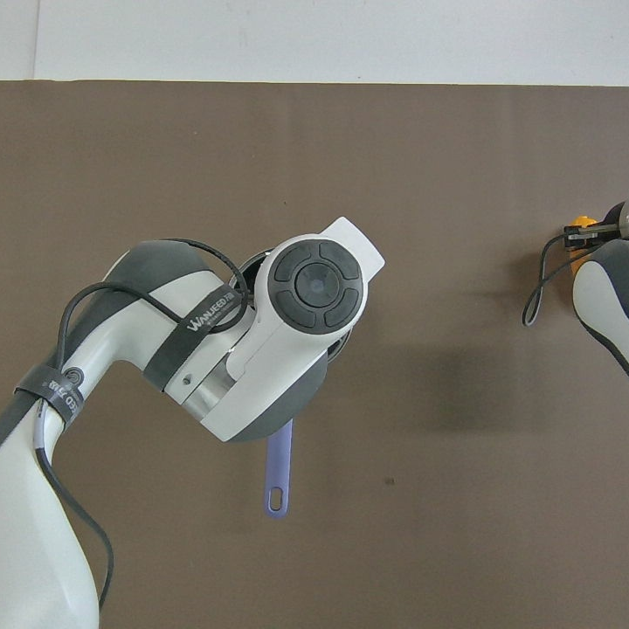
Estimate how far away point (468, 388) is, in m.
0.866
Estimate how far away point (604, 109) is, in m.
0.930
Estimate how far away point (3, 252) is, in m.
0.887
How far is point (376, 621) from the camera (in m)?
0.823
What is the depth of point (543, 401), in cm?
86.3
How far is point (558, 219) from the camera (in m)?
0.898
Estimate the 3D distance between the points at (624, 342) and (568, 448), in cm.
35.7
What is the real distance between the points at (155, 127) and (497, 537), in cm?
78.7
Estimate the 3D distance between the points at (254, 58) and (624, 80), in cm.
58.0
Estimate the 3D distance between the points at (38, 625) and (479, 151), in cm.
84.8
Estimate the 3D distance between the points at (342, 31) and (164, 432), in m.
0.678
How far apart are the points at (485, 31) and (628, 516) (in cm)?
76.6
